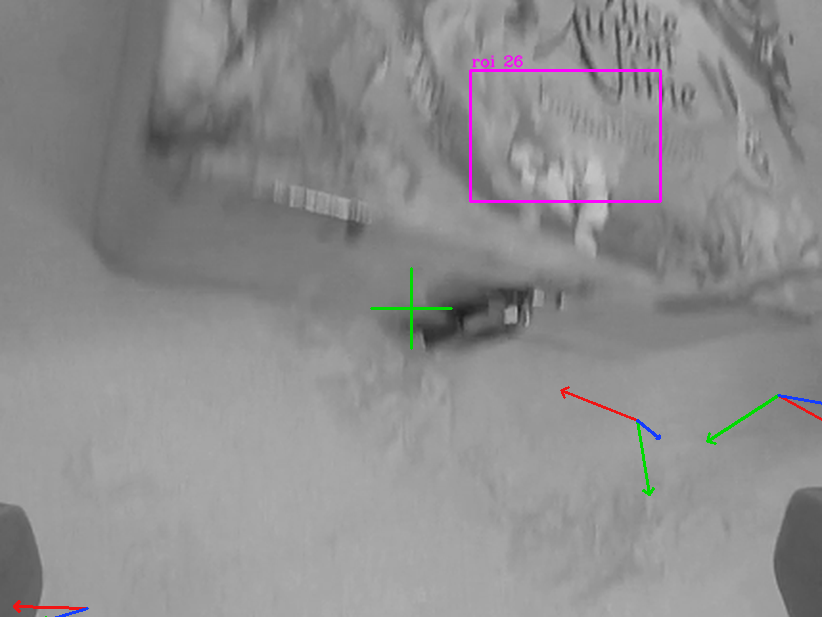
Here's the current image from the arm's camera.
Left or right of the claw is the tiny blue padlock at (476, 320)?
Right.
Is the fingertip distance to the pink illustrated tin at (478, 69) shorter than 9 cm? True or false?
False.
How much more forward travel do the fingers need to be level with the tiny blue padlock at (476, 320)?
13.5 cm.
